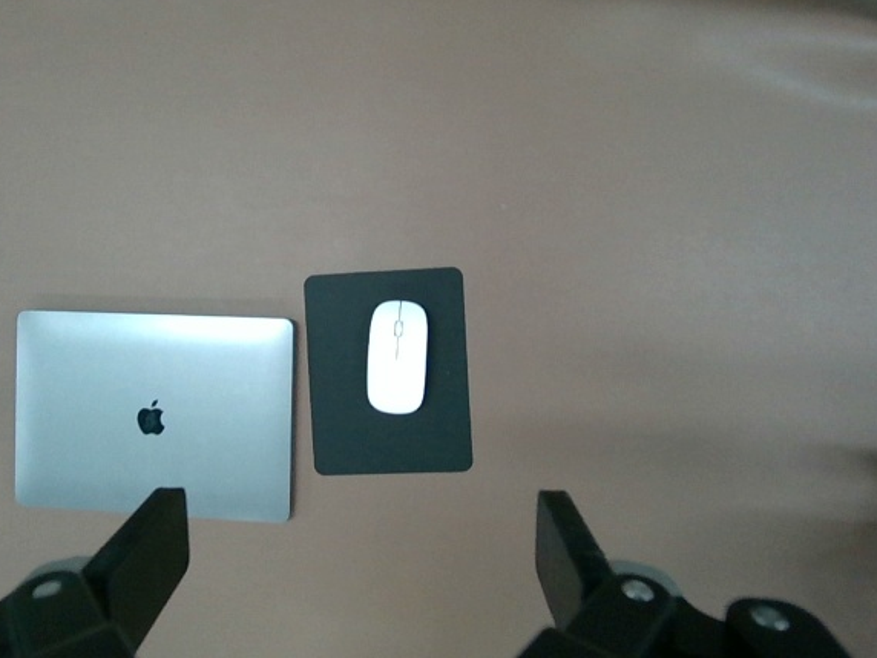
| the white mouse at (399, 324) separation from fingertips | 43.2 cm |
